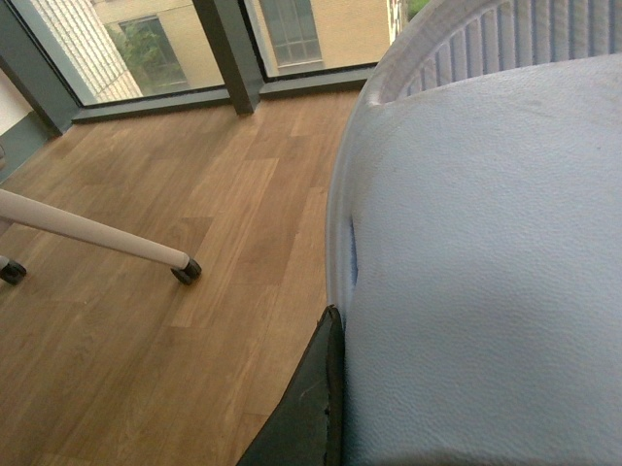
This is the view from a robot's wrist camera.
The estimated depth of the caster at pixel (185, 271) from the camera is 0.789 metres.
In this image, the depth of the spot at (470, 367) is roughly 0.063 metres.
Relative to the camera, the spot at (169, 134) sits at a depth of 1.331 metres.
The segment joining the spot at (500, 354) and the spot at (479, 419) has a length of 0.011 metres.
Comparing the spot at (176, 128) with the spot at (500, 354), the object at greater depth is the spot at (176, 128).
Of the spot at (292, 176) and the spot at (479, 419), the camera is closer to the spot at (479, 419).
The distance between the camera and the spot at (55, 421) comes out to 0.663 metres.
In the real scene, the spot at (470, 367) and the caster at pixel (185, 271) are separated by 0.781 metres, point to point.
